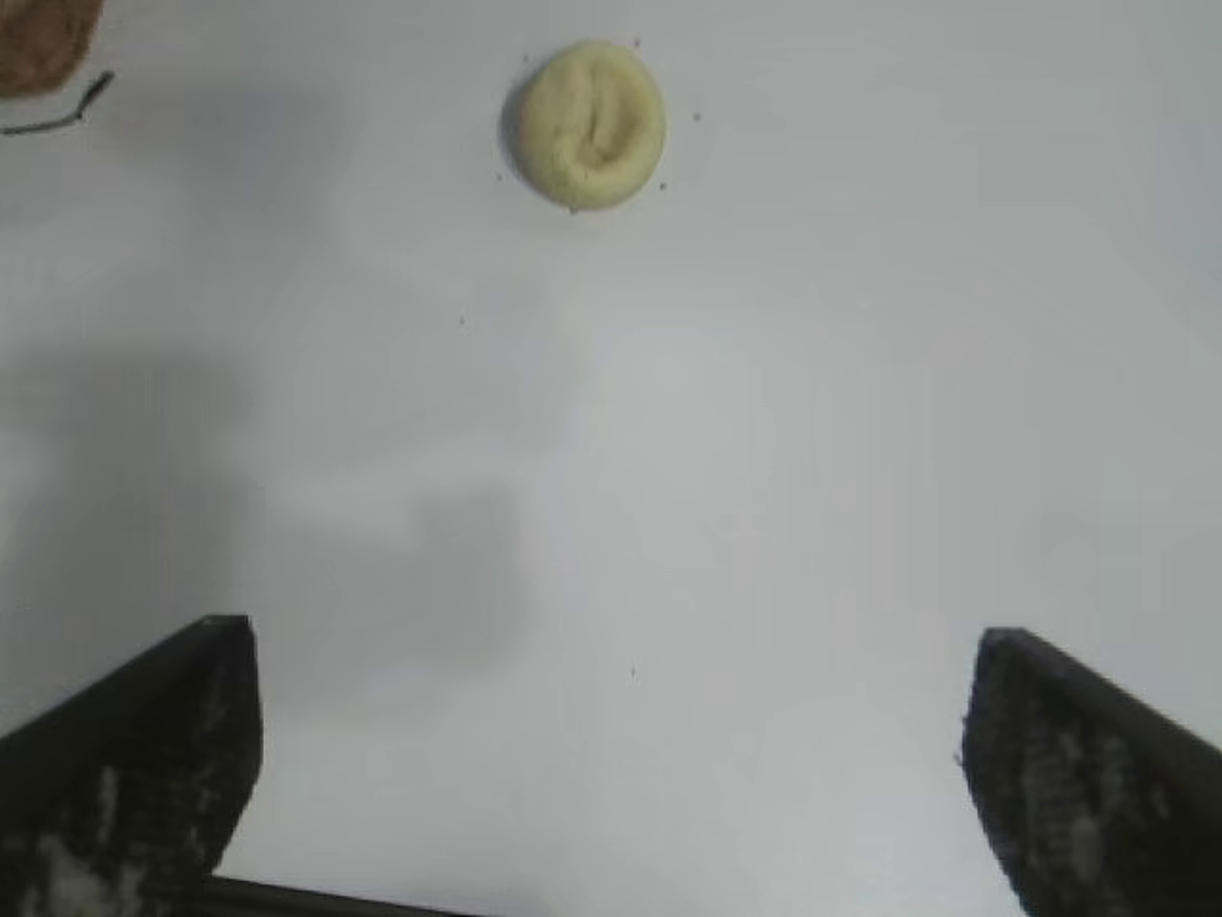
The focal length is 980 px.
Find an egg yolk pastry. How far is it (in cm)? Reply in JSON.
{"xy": [589, 125], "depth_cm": 37.9}
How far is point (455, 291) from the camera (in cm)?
38.3
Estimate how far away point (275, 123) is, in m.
0.401
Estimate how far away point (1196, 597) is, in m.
0.356
